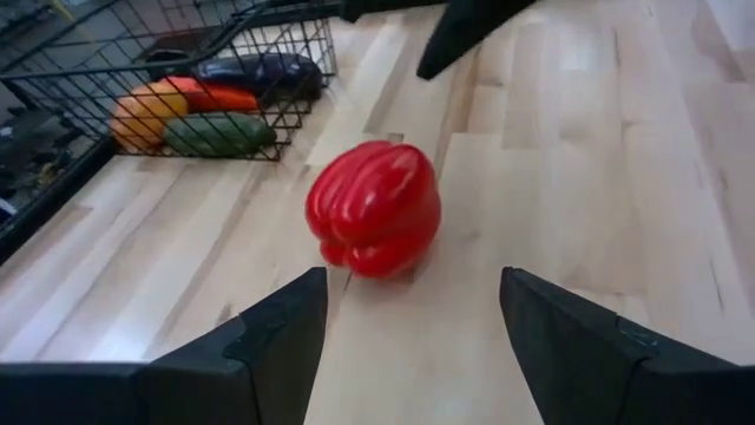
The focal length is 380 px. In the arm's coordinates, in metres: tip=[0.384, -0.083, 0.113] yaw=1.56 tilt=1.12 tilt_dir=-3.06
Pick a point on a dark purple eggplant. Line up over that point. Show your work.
Dark purple eggplant: pixel (278, 76)
Where the gripper would land: (446, 412)
Gap right in the image ≈ -0.143 m
Gap up in the image ≈ 0.342 m
Image right, in the arm's axes = (cos(yaw), sin(yaw)) = (cos(1.56), sin(1.56)) = (0.011, 1.000)
Image up, in the arm's axes = (-sin(yaw), cos(yaw)) = (-1.000, 0.011)
Move = gap right × image right + gap up × image up = -0.143 × (0.011, 1.000) + 0.342 × (-1.000, 0.011) = (-0.344, -0.139) m
Goal = tip + move = (0.384, -0.083) + (-0.344, -0.139) = (0.040, -0.222) m
Length of the move = √((-0.344)² + (-0.139)²) = 0.371 m
Already lined up (within 0.02 m)? 0.371 ≥ 0.02, so no
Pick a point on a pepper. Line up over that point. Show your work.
Pepper: pixel (373, 198)
Where the gripper would land: (446, 412)
Gap right in the image ≈ -0.024 m
Gap up in the image ≈ 0.087 m
Image right, in the arm's axes = (cos(yaw), sin(yaw)) = (cos(1.56), sin(1.56)) = (0.011, 1.000)
Image up, in the arm's axes = (-sin(yaw), cos(yaw)) = (-1.000, 0.011)
Move = gap right × image right + gap up × image up = -0.024 × (0.011, 1.000) + 0.087 × (-1.000, 0.011) = (-0.087, -0.023) m
Goal = tip + move = (0.384, -0.083) + (-0.087, -0.023) = (0.297, -0.106) m
Length of the move = √((-0.087)² + (-0.023)²) = 0.090 m
Already lined up (within 0.02 m)? 0.090 ≥ 0.02, so no
